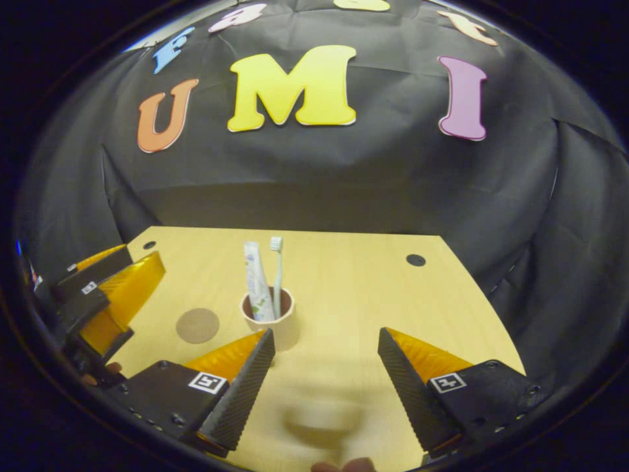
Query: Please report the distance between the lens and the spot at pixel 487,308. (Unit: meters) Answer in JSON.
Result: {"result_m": 0.300}
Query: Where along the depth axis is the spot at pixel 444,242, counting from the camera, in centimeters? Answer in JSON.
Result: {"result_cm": 53.6}
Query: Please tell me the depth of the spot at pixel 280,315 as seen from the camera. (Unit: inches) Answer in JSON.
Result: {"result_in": 10.3}
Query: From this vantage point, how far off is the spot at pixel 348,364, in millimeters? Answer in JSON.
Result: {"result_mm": 249}
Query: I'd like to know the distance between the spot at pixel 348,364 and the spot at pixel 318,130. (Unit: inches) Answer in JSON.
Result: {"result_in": 21.7}
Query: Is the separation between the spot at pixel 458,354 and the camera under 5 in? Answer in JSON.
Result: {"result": false}
